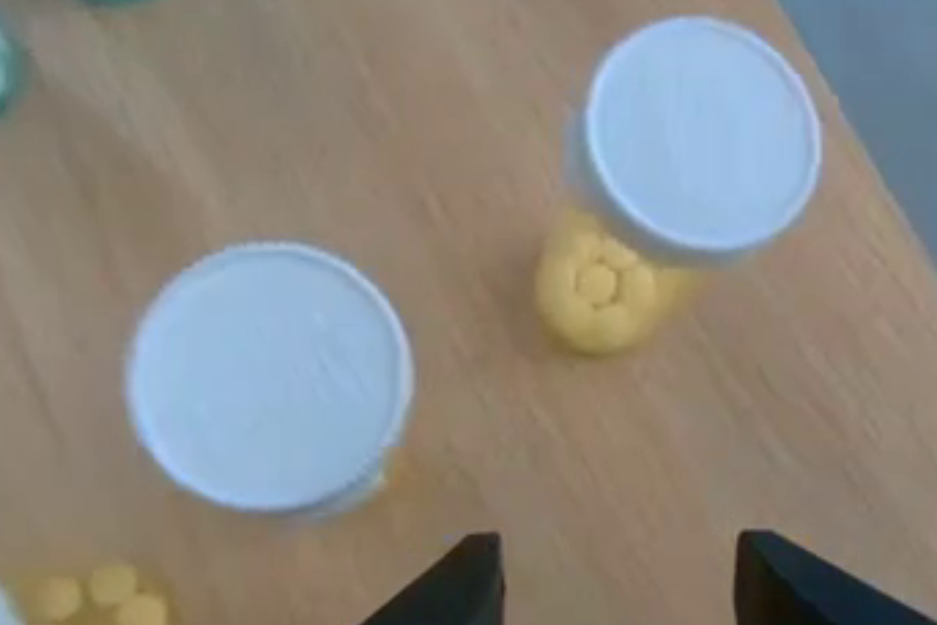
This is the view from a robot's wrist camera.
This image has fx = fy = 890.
Input: If the camera pans steadily, which direction, right or left, keeps the white cap at (272, 374) in view the longest?
Output: left
Input: If the white cap at (272, 374) were moved halfway toward the yellow medicine bottle at (691, 168), would it then be right of the yellow medicine bottle at (691, 168) in the camera's view?
Output: no
